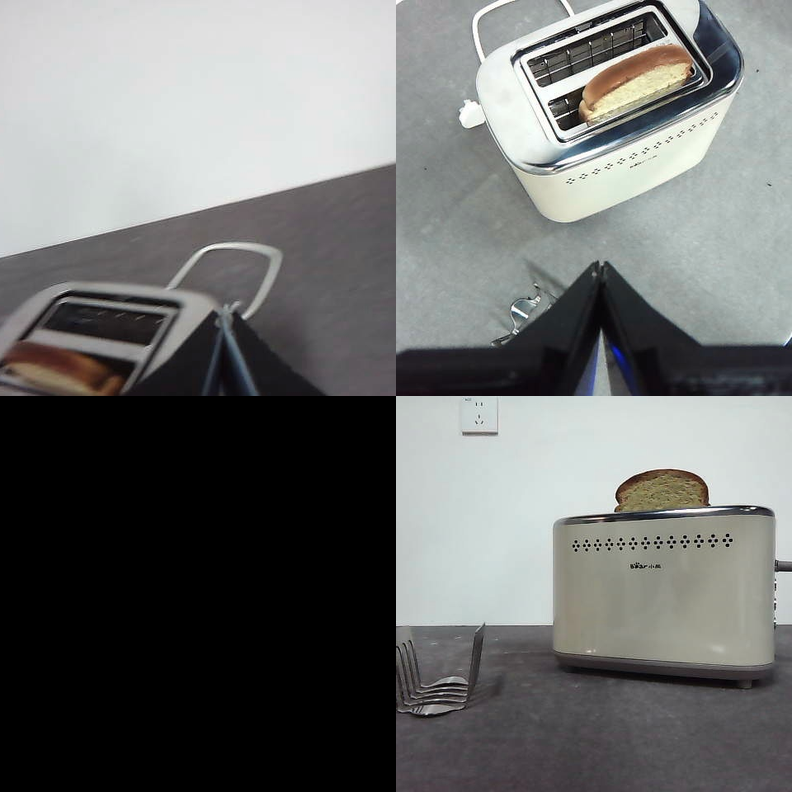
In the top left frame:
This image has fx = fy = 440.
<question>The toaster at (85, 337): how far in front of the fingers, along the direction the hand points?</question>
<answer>0.250 m</answer>
